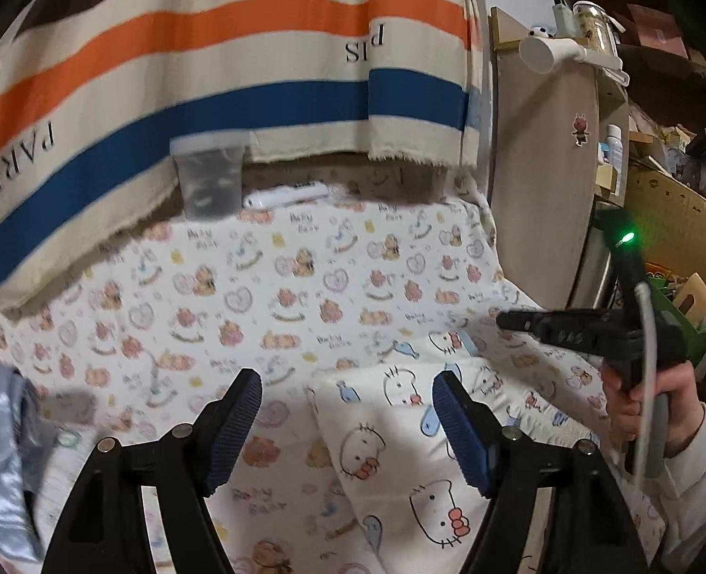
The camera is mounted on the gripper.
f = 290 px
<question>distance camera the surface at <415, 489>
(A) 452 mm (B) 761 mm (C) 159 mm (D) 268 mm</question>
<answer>C</answer>
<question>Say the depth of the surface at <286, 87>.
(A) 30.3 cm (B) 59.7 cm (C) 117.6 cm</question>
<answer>A</answer>
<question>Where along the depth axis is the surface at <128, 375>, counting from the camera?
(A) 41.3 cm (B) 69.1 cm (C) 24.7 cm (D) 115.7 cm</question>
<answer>C</answer>
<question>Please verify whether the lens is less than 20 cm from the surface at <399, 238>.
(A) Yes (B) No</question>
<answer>B</answer>
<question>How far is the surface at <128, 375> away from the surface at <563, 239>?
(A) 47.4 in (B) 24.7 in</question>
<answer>B</answer>
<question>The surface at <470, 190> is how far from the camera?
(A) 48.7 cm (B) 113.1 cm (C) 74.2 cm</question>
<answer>A</answer>
